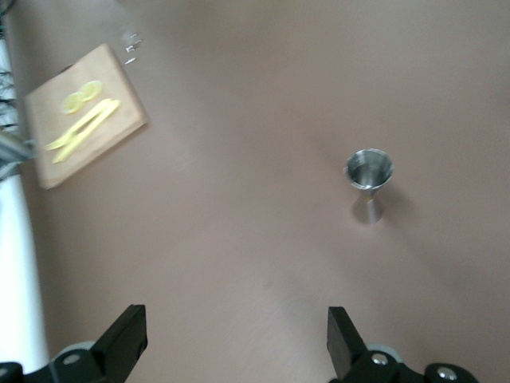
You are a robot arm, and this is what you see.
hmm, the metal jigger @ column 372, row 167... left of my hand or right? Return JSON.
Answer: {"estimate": "right"}
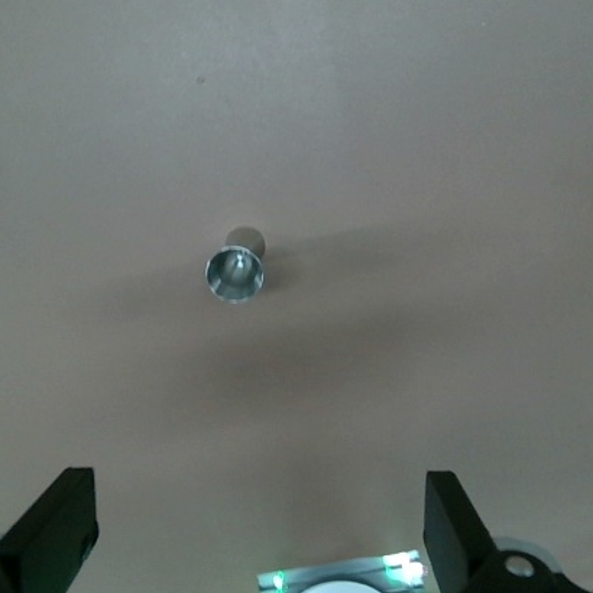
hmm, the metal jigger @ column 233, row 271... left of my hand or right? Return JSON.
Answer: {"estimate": "left"}
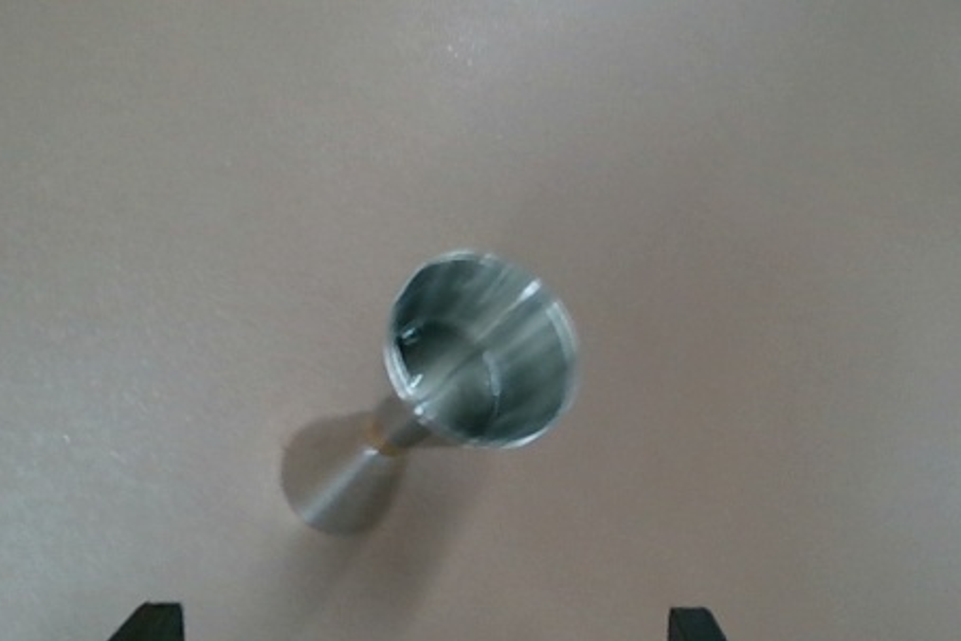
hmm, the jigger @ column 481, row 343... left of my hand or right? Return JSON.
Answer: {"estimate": "right"}
